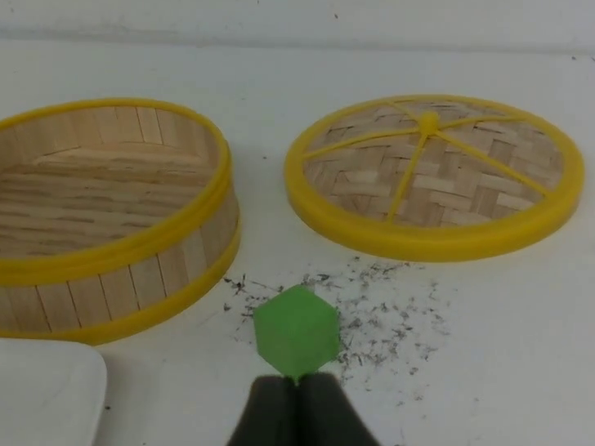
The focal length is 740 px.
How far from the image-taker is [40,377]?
16.39 inches

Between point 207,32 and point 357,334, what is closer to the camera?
point 357,334

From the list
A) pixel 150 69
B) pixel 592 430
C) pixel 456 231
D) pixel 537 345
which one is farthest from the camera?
pixel 150 69

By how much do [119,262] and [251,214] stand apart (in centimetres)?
16.2

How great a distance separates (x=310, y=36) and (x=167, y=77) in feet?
0.555

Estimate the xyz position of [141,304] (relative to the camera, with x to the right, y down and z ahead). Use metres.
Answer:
(-0.096, 0.050, 0.454)

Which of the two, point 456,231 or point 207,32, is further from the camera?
point 207,32

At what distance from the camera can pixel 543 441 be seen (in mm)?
382

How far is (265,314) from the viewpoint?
16.50 inches

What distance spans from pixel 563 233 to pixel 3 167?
420 millimetres

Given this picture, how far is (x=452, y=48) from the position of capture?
816 mm

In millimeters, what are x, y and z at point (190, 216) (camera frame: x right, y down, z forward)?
(-66, -4, 455)

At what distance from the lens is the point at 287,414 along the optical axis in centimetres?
9.9

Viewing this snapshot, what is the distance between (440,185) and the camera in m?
0.535

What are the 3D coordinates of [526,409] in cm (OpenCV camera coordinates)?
(12.1, 9.9, 39.9)

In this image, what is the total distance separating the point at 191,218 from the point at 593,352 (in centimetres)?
24.8

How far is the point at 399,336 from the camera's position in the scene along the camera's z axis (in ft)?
1.477

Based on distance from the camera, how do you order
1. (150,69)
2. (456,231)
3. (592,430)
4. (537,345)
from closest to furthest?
(592,430), (537,345), (456,231), (150,69)

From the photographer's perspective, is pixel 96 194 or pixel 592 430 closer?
pixel 592 430

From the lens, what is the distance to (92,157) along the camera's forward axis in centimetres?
59.2

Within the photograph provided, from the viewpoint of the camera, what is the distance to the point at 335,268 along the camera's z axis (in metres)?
0.510

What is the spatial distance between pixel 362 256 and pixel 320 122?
0.572ft

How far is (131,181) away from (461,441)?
308 mm
